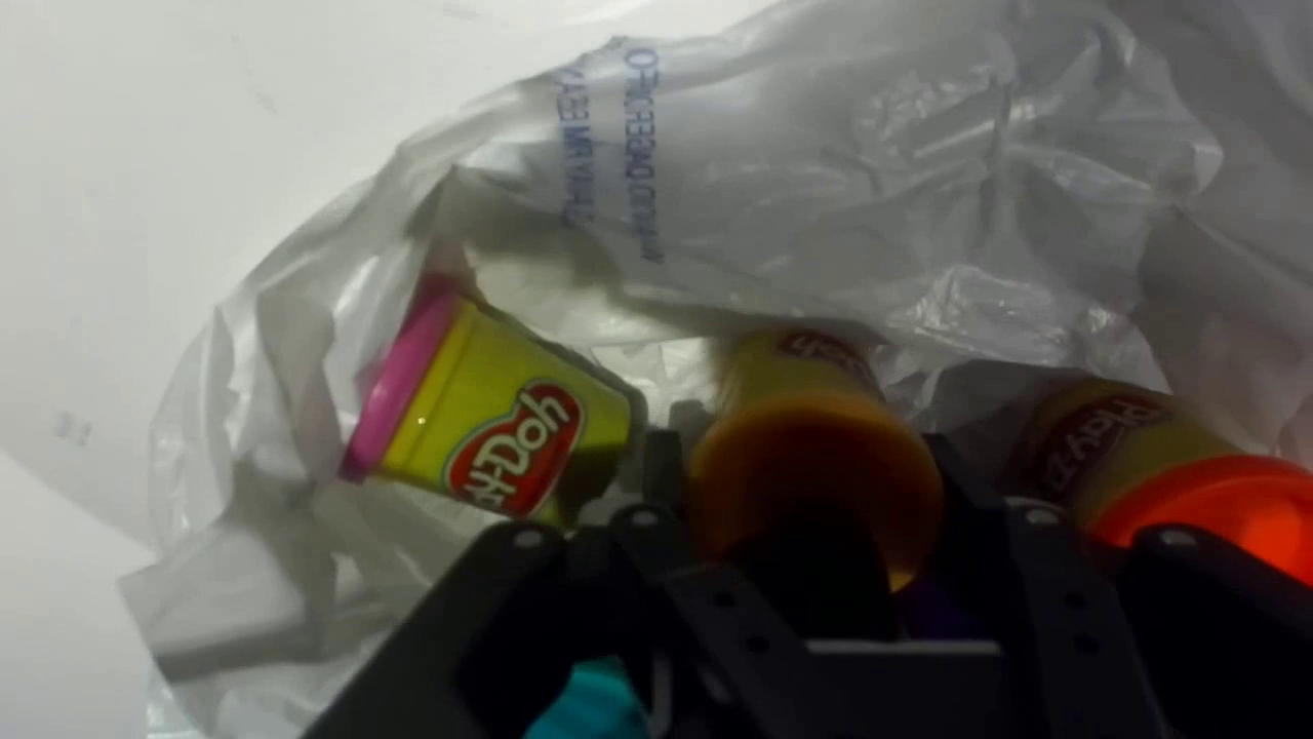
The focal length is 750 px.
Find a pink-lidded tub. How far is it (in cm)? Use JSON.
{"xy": [487, 416], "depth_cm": 15.7}
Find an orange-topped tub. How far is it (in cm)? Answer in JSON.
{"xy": [800, 416], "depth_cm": 13.9}
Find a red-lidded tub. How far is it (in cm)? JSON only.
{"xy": [1149, 466], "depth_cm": 15.4}
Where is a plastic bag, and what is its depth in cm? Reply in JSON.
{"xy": [790, 174], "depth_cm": 14.7}
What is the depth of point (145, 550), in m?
0.234
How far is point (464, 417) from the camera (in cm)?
15.5
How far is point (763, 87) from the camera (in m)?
0.143
